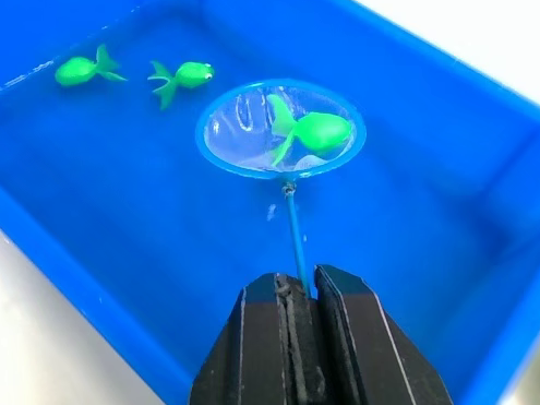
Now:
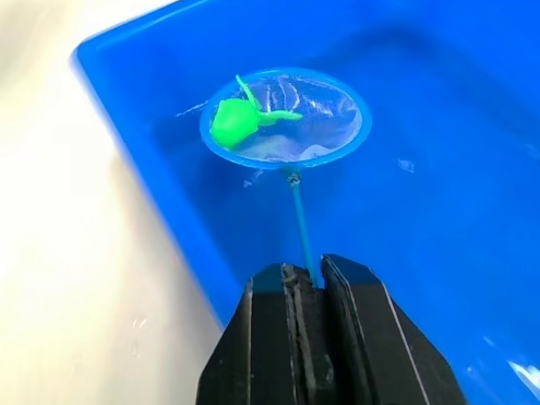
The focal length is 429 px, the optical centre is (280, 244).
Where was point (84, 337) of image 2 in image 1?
out of view
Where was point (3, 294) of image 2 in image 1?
out of view
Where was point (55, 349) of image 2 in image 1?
out of view
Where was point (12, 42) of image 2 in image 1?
out of view
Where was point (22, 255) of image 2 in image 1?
out of view
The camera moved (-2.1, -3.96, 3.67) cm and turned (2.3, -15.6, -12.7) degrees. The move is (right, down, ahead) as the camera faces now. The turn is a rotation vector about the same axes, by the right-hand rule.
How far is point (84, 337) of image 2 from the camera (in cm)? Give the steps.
Match in image 1: out of view, so can't triangulate
Estimated depth ≈ 18.9 cm
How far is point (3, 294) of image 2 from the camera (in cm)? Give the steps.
Match in image 1: out of view, so can't triangulate
Estimated depth ≈ 20.3 cm
